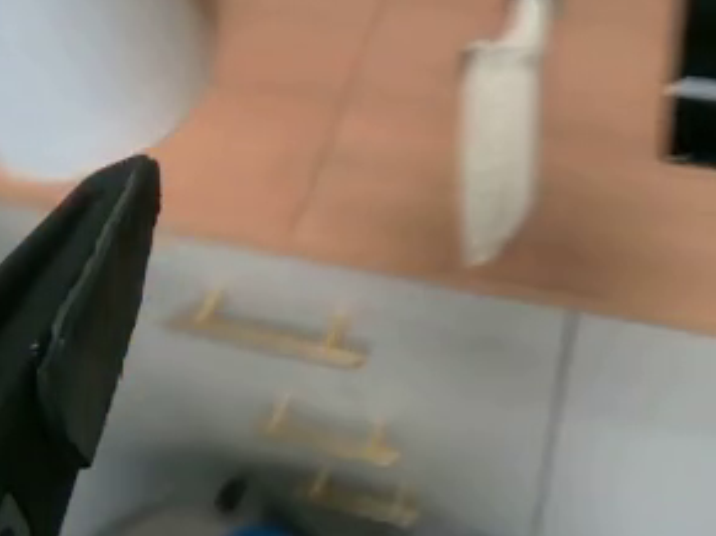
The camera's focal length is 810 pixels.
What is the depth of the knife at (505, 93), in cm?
47.2
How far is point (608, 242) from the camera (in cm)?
42.6
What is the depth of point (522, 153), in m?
0.445
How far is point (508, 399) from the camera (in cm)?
62.0
